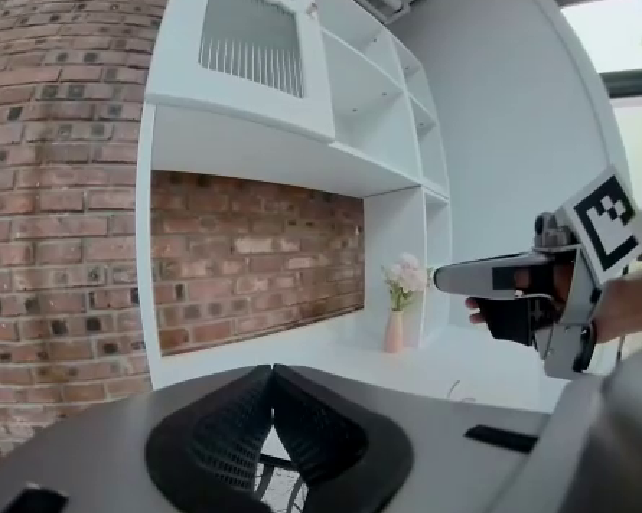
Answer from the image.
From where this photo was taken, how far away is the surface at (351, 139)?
The range from the camera to the surface at (351, 139) is 31.2 inches.

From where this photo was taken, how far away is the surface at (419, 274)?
The range from the camera to the surface at (419, 274) is 22.3 inches.

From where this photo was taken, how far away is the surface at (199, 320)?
The range from the camera to the surface at (199, 320) is 19.7 inches.

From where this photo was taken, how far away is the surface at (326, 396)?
The range from the camera to the surface at (326, 396) is 2.9 inches.

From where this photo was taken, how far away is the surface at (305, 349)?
The range from the camera to the surface at (305, 349) is 25.4 inches.

